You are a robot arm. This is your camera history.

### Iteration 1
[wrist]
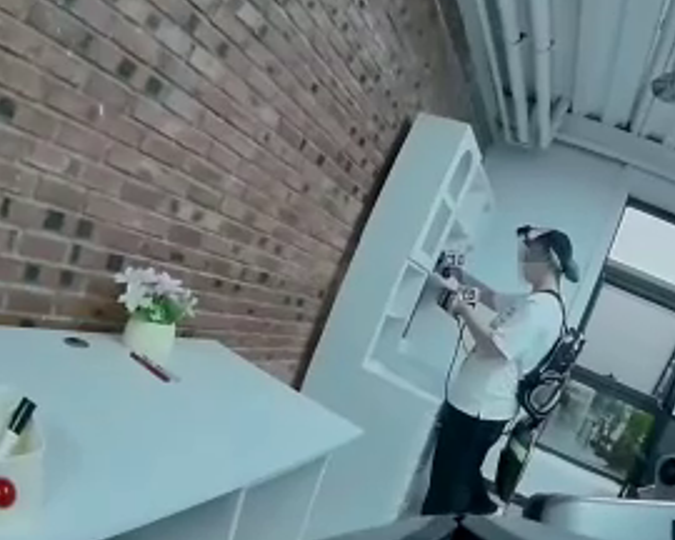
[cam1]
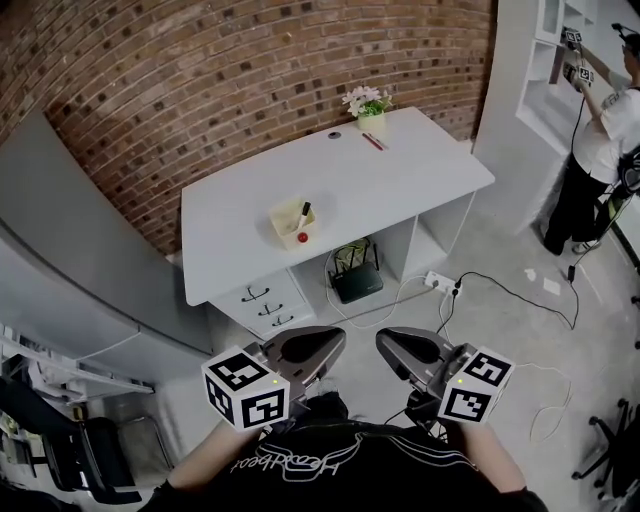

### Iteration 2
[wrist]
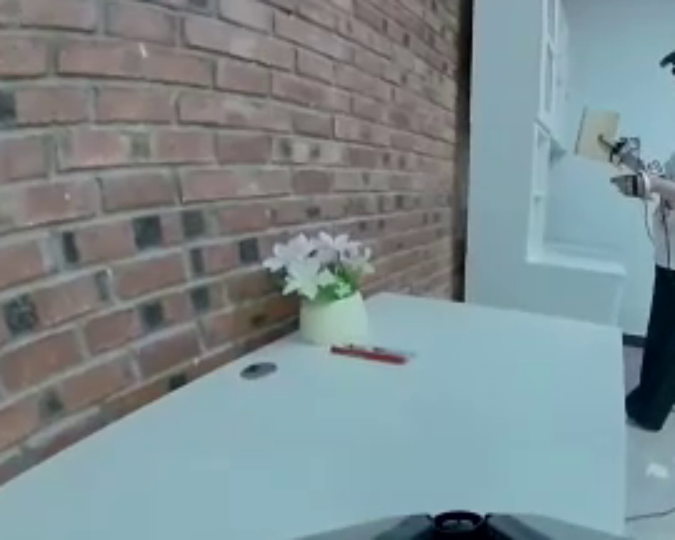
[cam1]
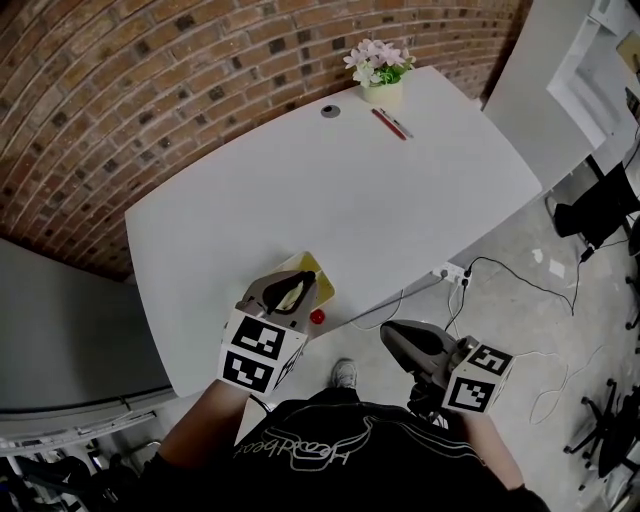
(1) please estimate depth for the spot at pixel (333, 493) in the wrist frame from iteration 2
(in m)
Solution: 0.32
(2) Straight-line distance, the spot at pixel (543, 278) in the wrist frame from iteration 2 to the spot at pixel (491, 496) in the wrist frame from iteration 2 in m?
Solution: 1.11
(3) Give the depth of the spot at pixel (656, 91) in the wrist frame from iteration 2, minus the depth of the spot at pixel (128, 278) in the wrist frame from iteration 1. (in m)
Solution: 0.77
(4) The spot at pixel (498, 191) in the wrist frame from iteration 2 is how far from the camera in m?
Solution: 1.26
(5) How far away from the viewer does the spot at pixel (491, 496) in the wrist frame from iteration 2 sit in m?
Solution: 0.28
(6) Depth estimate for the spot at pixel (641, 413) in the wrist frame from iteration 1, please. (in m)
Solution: 2.02
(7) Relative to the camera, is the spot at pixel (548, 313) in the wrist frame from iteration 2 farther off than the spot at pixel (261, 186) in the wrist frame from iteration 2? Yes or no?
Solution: yes
